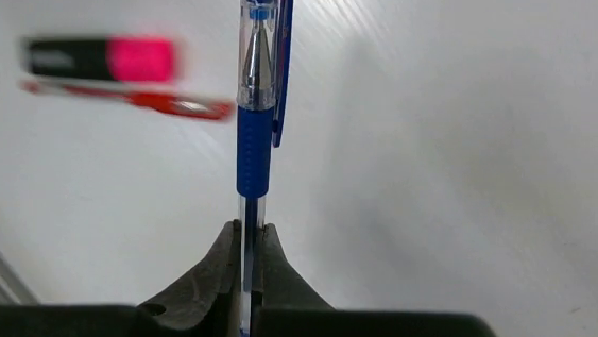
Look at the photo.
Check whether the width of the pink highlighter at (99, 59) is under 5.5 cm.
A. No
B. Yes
B
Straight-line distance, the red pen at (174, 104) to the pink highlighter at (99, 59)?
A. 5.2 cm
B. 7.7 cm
A
